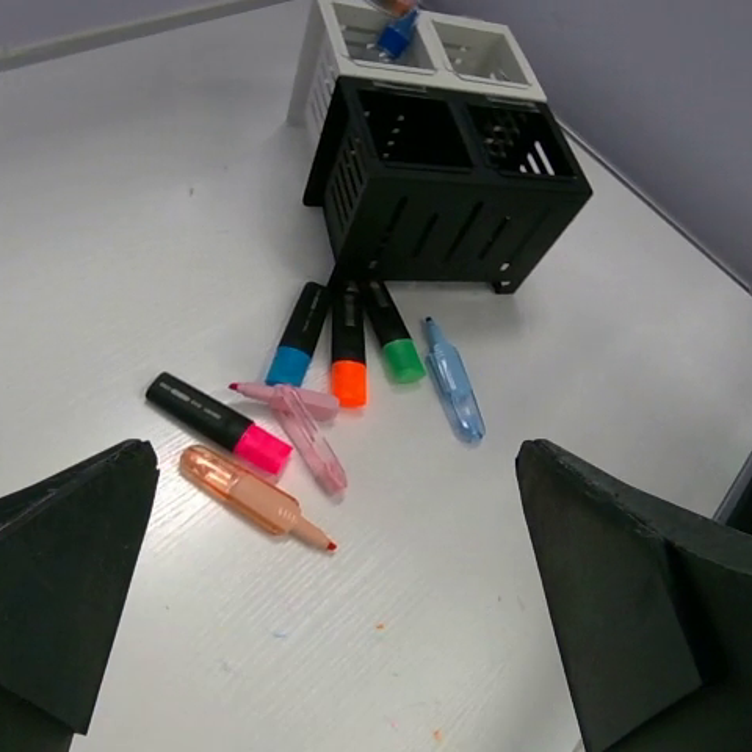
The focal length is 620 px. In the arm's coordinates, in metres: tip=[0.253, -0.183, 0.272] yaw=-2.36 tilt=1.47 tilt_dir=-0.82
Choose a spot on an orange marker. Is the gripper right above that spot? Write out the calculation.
Orange marker: at (248, 494)
Where the gripper would land: (231, 643)
Offset right in the picture ≈ 0.000 m
Offset up in the picture ≈ 0.089 m
Picture right, in the arm's axes = (cos(yaw), sin(yaw)) = (cos(-2.36), sin(-2.36)) = (-0.710, -0.704)
Picture up, in the arm's axes = (-sin(yaw), cos(yaw)) = (0.704, -0.710)
Move = offset right * picture right + offset up * picture up = 0.000 * (-0.710, -0.704) + 0.089 * (0.704, -0.710) = (0.063, -0.063) m
New position = tip + move = (0.253, -0.183) + (0.063, -0.063) = (0.316, -0.246) m
Distance to move = sqrt(0.063^2 + (-0.063)^2) = 0.089 m
Lined up (within 0.02 m)? 0.089 >= 0.02, so no
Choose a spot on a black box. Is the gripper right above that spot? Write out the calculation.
Black box: at (450, 187)
Where the gripper would land: (231, 643)
Offset right in the picture ≈ 0.109 m
Offset up in the picture ≈ 0.283 m
Picture right, in the arm's axes = (cos(yaw), sin(yaw)) = (cos(-2.36), sin(-2.36)) = (-0.710, -0.704)
Picture up, in the arm's axes = (-sin(yaw), cos(yaw)) = (0.704, -0.710)
Move = offset right * picture right + offset up * picture up = 0.109 * (-0.710, -0.704) + 0.283 * (0.704, -0.710) = (0.122, -0.278) m
New position = tip + move = (0.253, -0.183) + (0.122, -0.278) = (0.375, -0.461) m
Distance to move = sqrt(0.122^2 + (-0.278)^2) = 0.304 m
Lined up (within 0.02 m)? 0.304 >= 0.02, so no
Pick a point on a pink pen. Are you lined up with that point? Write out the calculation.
Pink pen: at (325, 406)
Where the gripper would land: (231, 643)
Offset right in the picture ≈ 0.047 m
Offset up in the picture ≈ 0.157 m
Picture right, in the arm's axes = (cos(yaw), sin(yaw)) = (cos(-2.36), sin(-2.36)) = (-0.710, -0.704)
Picture up, in the arm's axes = (-sin(yaw), cos(yaw)) = (0.704, -0.710)
Move = offset right * picture right + offset up * picture up = 0.047 * (-0.710, -0.704) + 0.157 * (0.704, -0.710) = (0.077, -0.145) m
New position = tip + move = (0.253, -0.183) + (0.077, -0.145) = (0.330, -0.328) m
Distance to move = sqrt(0.077^2 + (-0.145)^2) = 0.164 m
Lined up (within 0.02 m)? 0.164 >= 0.02, so no
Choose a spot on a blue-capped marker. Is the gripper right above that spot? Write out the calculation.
Blue-capped marker: at (442, 359)
Where the gripper would land: (231, 643)
Offset right in the picture ≈ 0.146 m
Offset up in the picture ≈ 0.223 m
Picture right, in the arm's axes = (cos(yaw), sin(yaw)) = (cos(-2.36), sin(-2.36)) = (-0.710, -0.704)
Picture up, in the arm's axes = (-sin(yaw), cos(yaw)) = (0.704, -0.710)
Move = offset right * picture right + offset up * picture up = 0.146 * (-0.710, -0.704) + 0.223 * (0.704, -0.710) = (0.053, -0.261) m
New position = tip + move = (0.253, -0.183) + (0.053, -0.261) = (0.306, -0.444) m
Distance to move = sqrt(0.053^2 + (-0.261)^2) = 0.266 m
Lined up (within 0.02 m)? 0.266 >= 0.02, so no
